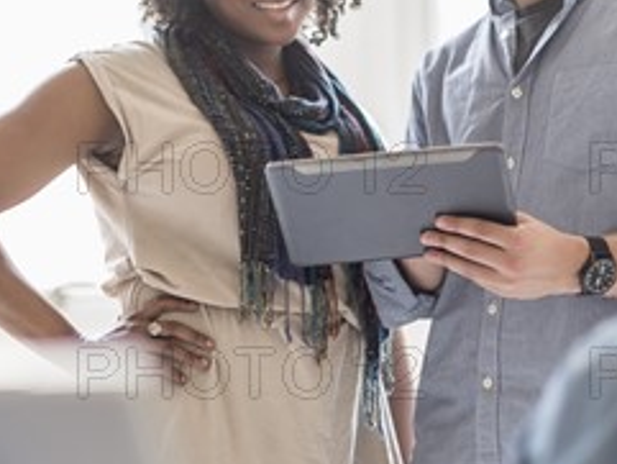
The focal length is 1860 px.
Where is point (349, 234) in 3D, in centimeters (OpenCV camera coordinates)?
(5, 0, 206)

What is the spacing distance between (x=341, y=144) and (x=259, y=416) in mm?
360

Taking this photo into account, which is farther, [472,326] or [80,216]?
[80,216]

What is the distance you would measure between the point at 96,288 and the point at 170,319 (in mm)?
1261

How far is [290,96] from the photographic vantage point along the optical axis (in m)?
2.29

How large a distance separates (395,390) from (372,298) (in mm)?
164

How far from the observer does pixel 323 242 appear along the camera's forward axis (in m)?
2.06

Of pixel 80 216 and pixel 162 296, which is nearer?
pixel 162 296

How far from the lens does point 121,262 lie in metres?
2.24

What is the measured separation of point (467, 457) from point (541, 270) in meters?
0.29

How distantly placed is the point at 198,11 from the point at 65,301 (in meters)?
1.16

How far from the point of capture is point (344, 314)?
2.24m

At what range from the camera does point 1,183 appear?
7.37 ft

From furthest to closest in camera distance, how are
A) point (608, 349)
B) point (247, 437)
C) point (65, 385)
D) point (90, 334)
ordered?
point (90, 334) > point (247, 437) > point (608, 349) > point (65, 385)

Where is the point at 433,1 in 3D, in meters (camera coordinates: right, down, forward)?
(0.22, -0.41, 3.33)

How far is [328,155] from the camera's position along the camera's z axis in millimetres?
2260

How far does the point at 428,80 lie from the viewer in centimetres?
242

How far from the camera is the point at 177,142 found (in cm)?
218

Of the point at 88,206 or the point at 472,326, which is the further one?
the point at 88,206

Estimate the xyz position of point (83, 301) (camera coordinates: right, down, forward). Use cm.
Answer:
(-41, 12, 336)

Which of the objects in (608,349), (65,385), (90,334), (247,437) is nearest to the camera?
(65,385)

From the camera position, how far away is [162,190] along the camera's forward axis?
7.16 feet

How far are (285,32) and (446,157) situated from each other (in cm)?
39
